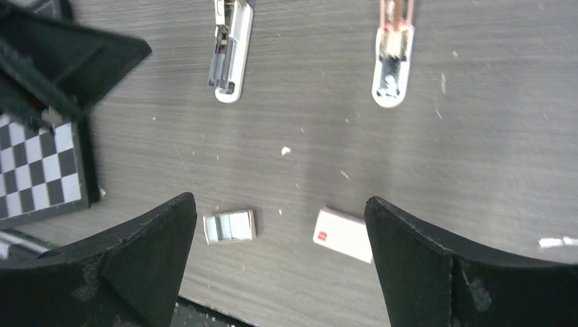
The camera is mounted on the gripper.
I'm aiming for the checkerboard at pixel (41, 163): left or right from here?
Left.

Do you know how far the fingertips are from the small white box at pixel (340, 234)?
I'd put it at 13 cm.

what's the side-to-side gap from the fingers to the stapler at pixel (227, 33)
Around 5 cm to the left.

How far forward is the stapler at pixel (227, 33), measured from the fingertips along where the gripper points?
The stapler at pixel (227, 33): 21 cm.

From the tips of the fingers, how far forward along the approach axis is the checkerboard?
About 20 cm, forward only.

